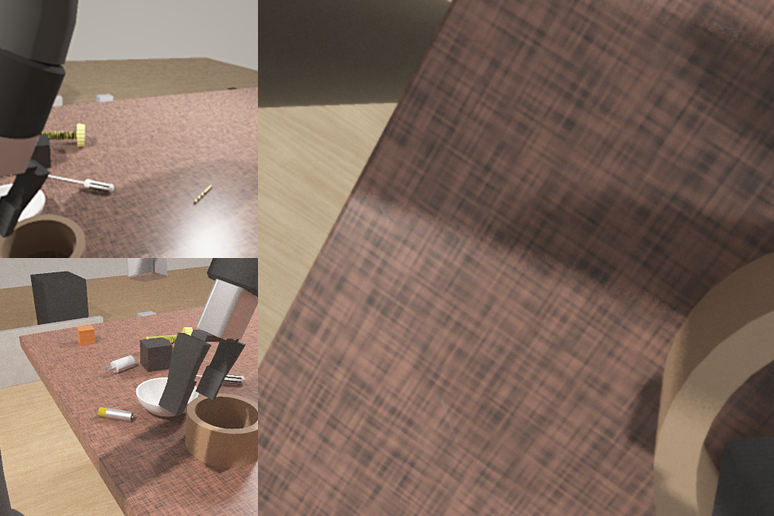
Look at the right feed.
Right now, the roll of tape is 73 mm from the gripper tips.
